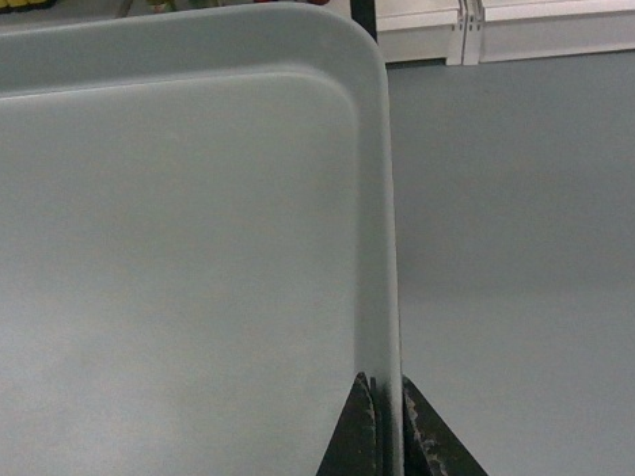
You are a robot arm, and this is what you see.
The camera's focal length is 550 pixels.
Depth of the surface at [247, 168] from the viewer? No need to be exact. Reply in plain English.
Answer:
About 141 millimetres from the camera.
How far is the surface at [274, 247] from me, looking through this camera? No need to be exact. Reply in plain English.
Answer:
The depth is 128 millimetres.
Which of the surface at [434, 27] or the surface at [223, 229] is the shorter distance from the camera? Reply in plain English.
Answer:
The surface at [223, 229] is nearer the lens.
